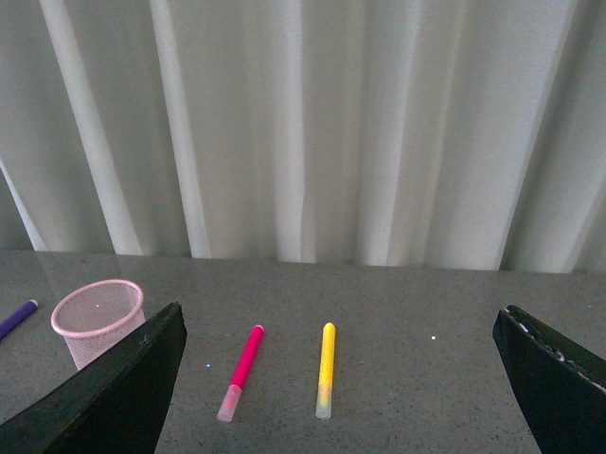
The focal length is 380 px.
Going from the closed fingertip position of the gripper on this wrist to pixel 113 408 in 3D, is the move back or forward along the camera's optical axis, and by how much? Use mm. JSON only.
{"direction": "back", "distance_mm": 31}

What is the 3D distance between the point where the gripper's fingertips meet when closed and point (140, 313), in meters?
0.372

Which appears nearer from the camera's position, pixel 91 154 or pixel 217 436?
pixel 217 436

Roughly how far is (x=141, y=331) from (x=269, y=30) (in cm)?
51.7

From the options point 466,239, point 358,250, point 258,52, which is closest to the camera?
point 258,52

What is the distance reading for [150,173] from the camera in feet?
2.101

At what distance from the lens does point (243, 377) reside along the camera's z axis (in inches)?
16.87

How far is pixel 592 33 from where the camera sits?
48.0cm

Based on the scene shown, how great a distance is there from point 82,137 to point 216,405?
44.1cm

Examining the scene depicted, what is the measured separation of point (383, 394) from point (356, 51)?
451 millimetres

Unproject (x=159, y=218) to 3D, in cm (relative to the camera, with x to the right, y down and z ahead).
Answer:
(-26.2, -2.5, 68.7)

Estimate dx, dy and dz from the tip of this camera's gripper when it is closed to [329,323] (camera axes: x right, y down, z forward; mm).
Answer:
(26, 100, 401)

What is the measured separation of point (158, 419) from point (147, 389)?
11 millimetres

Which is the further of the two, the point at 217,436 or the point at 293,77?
the point at 293,77

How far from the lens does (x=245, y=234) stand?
0.692m

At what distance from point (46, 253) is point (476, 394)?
73.5cm

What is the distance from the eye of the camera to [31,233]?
27.18 inches

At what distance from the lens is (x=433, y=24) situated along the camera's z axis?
0.474 metres

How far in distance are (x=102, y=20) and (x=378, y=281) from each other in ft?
1.807

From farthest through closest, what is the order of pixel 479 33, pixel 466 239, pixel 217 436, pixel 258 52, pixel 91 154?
1. pixel 466 239
2. pixel 91 154
3. pixel 258 52
4. pixel 479 33
5. pixel 217 436

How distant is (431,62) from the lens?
1.644 feet

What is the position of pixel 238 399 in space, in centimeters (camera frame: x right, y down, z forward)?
(-7.2, 18.5, 41.3)

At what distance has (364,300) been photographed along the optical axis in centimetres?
56.9

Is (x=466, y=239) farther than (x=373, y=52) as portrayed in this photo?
Yes

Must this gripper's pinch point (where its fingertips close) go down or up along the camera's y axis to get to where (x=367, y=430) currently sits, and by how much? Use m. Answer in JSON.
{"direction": "down", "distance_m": 0.181}

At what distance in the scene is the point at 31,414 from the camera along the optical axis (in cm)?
6.2

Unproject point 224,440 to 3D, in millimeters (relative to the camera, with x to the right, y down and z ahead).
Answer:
(-78, 208, 373)
